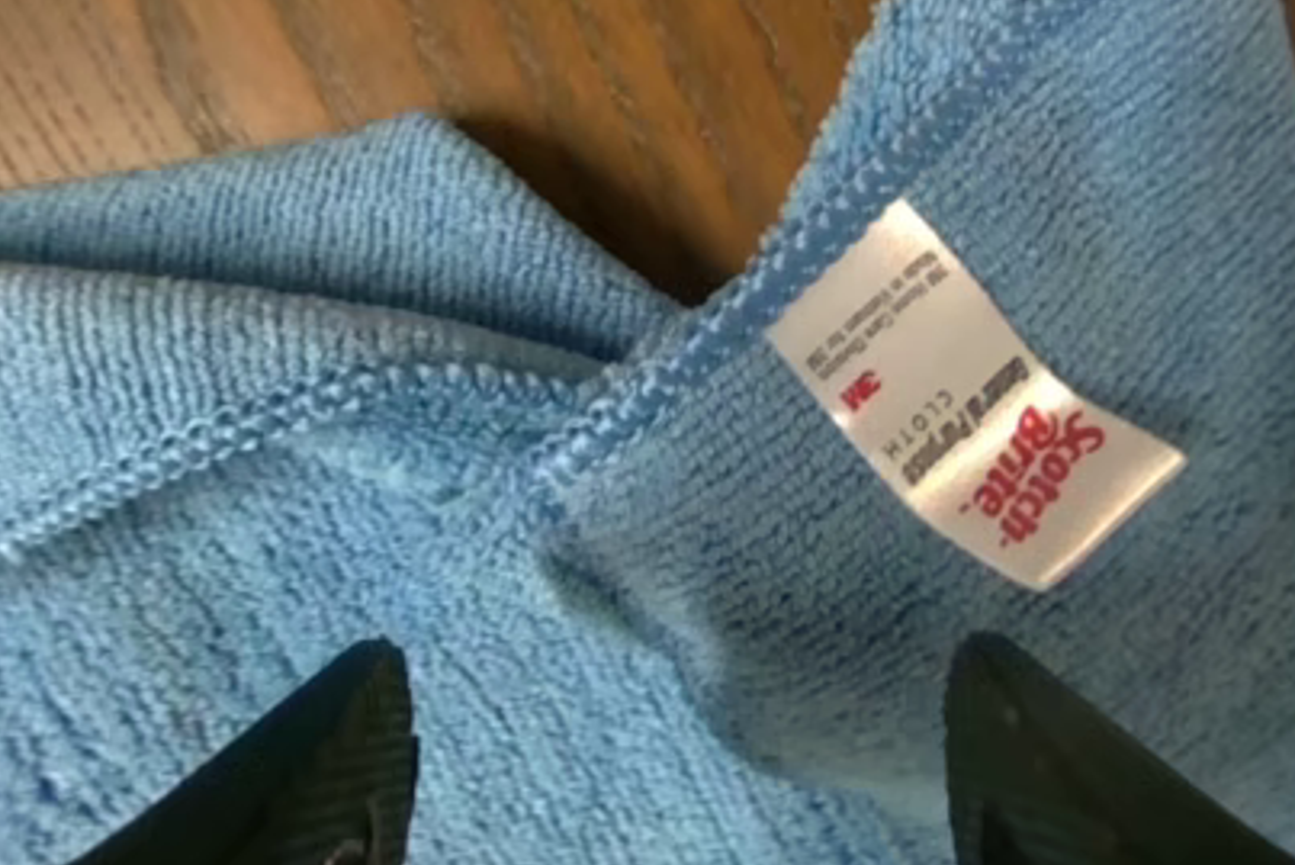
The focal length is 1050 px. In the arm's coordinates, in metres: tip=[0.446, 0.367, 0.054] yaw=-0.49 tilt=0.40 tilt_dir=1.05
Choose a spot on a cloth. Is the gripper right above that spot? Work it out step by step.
Cloth: at (120, 435)
Spot straight below the gripper: (662, 625)
Error right in the image ≈ -0.059 m
Error up in the image ≈ 0.023 m
Image right, in the arm's axes = (cos(yaw), sin(yaw)) = (cos(-0.49), sin(-0.49)) = (0.882, -0.471)
Image up, in the arm's axes = (-sin(yaw), cos(yaw)) = (0.471, 0.882)
Move = error right × image right + error up × image up = -0.059 × (0.882, -0.471) + 0.023 × (0.471, 0.882) = (-0.041, 0.048) m
Target = tip + move = (0.446, 0.367) + (-0.041, 0.048) = (0.405, 0.415) m
Distance to move = √((-0.041)² + 0.048²) = 0.063 m
Lined up (within 0.02 m)? 0.063 ≥ 0.02, so no
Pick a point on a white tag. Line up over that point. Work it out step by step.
White tag: at (885, 352)
Spot straight below the gripper: (662, 625)
Error right in the image ≈ 0.026 m
Error up in the image ≈ 0.033 m
Image right, in the arm's axes = (cos(yaw), sin(yaw)) = (cos(-0.49), sin(-0.49)) = (0.882, -0.471)
Image up, in the arm's axes = (-sin(yaw), cos(yaw)) = (0.471, 0.882)
Move = error right × image right + error up × image up = 0.026 × (0.882, -0.471) + 0.033 × (0.471, 0.882) = (0.038, 0.017) m
Target = tip + move = (0.446, 0.367) + (0.038, 0.017) = (0.484, 0.384) m
Distance to move = √(0.038² + 0.017²) = 0.042 m
Lined up to begin with (within 0.02 m)? 0.042 ≥ 0.02, so no
